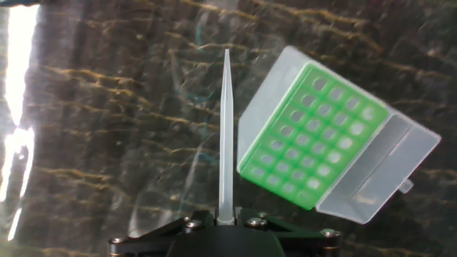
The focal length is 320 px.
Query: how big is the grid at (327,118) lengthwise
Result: Around 4.7 inches, longest side.
